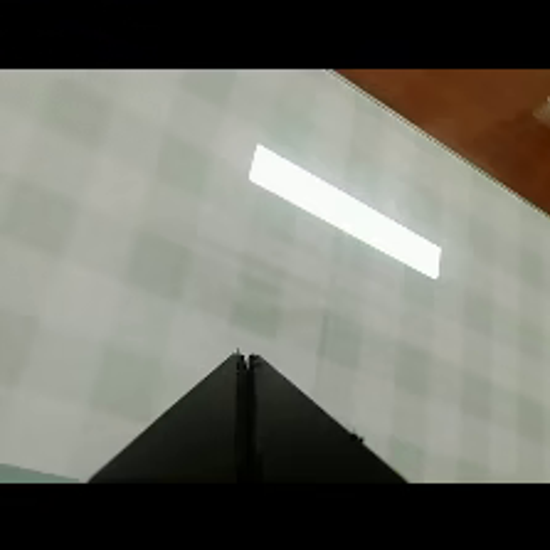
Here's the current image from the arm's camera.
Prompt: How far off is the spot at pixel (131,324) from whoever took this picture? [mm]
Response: The spot at pixel (131,324) has a depth from the camera of 357 millimetres.

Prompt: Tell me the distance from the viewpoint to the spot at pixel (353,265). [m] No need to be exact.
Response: From the lens, the spot at pixel (353,265) is about 0.47 metres away.

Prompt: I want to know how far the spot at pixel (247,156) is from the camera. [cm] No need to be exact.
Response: The spot at pixel (247,156) sits 44 centimetres from the camera.

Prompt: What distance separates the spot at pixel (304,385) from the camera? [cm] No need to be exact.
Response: The camera is separated from the spot at pixel (304,385) by 42 centimetres.

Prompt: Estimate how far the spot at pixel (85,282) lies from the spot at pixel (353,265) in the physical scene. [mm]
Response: The spot at pixel (353,265) and the spot at pixel (85,282) are 215 millimetres apart.

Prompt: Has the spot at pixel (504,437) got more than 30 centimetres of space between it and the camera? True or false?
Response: true

